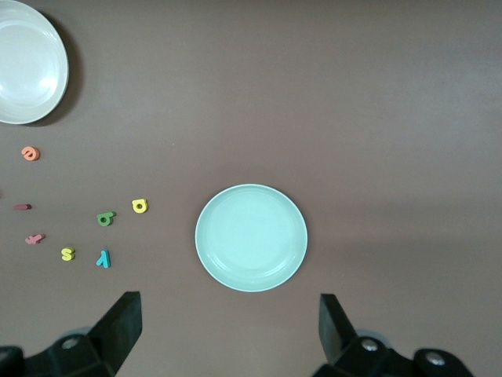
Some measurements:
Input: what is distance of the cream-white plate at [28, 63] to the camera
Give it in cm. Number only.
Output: 52.2
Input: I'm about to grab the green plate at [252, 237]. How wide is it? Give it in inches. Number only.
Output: 7.9
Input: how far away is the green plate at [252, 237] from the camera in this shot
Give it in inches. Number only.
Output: 21.9
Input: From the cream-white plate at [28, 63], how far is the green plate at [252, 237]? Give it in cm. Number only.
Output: 49.5
